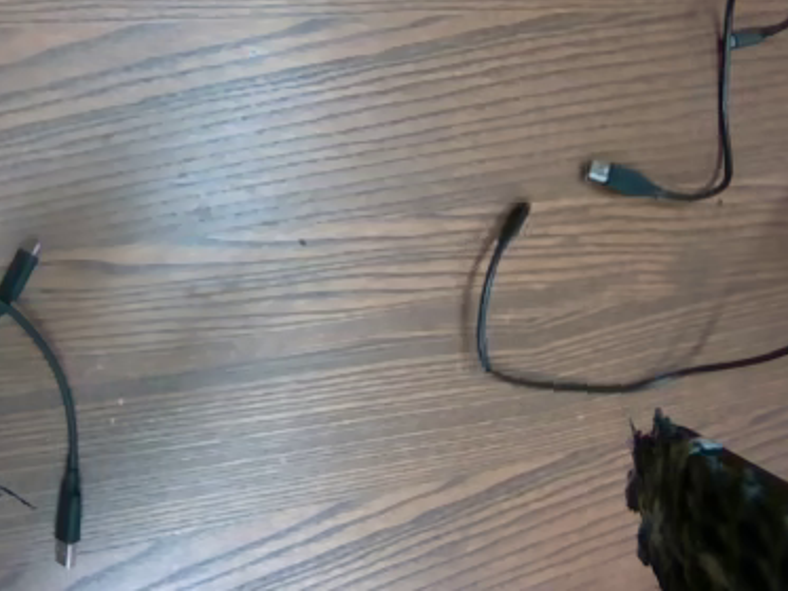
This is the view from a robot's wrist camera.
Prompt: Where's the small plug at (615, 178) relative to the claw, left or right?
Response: Right

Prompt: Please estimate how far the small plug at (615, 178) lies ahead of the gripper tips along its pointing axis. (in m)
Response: 0.343 m

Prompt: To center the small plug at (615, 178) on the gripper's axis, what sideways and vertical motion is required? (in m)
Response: 0.194 m right, 0.106 m down

